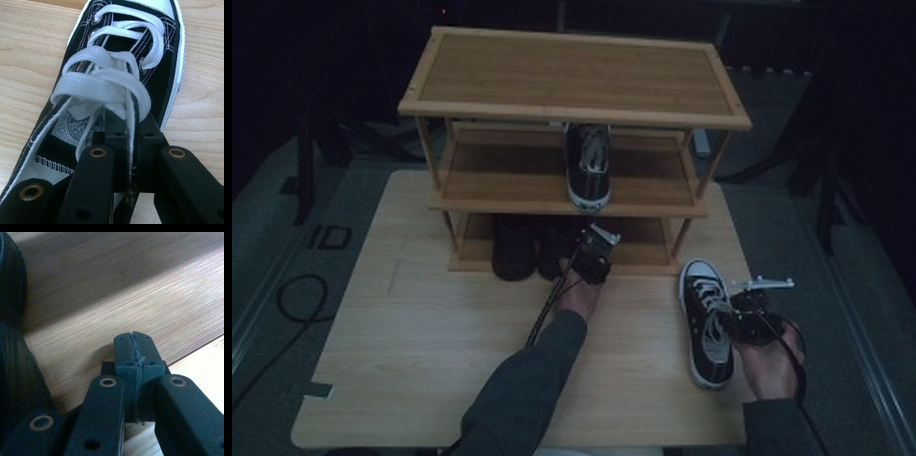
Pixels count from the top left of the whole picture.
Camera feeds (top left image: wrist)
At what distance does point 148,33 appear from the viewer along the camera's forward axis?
145 millimetres

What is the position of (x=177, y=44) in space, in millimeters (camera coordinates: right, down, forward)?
(46, -48, 144)

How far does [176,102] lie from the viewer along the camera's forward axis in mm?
177

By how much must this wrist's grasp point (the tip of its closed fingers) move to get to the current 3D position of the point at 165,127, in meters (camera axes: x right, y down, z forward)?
(0.039, 0.006, 0.058)

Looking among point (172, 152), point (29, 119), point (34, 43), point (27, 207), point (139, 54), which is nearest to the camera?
point (27, 207)

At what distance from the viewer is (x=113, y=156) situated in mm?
72

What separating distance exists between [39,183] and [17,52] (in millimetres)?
156

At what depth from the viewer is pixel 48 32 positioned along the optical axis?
0.620 feet

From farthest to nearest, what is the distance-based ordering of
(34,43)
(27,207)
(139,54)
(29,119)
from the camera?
(34,43) → (29,119) → (139,54) → (27,207)

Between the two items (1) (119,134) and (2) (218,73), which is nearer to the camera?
(1) (119,134)

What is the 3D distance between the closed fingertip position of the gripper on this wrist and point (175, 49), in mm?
70

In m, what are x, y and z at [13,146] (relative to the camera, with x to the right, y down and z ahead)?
(-0.078, 0.027, 0.157)

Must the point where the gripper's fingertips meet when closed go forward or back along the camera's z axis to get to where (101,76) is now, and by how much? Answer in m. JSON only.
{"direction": "back", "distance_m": 0.018}

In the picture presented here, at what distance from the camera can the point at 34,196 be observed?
5.6 cm

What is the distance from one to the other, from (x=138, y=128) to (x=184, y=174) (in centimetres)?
3.1

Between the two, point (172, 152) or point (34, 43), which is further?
point (34, 43)

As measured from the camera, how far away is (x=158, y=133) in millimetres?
82

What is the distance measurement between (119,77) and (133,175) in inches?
1.73

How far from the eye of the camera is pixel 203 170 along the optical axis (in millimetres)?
64

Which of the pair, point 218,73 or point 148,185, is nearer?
point 148,185

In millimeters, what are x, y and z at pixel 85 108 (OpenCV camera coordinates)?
(-15, -2, 113)

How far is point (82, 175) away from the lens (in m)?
0.062

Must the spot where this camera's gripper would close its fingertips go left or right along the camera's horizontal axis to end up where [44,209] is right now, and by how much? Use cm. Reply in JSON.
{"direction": "left", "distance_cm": 2.2}

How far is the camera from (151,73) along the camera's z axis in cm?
14.0

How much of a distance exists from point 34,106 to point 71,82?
0.090 metres

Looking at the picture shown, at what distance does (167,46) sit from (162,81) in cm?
2.6

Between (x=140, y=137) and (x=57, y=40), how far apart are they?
0.473 feet
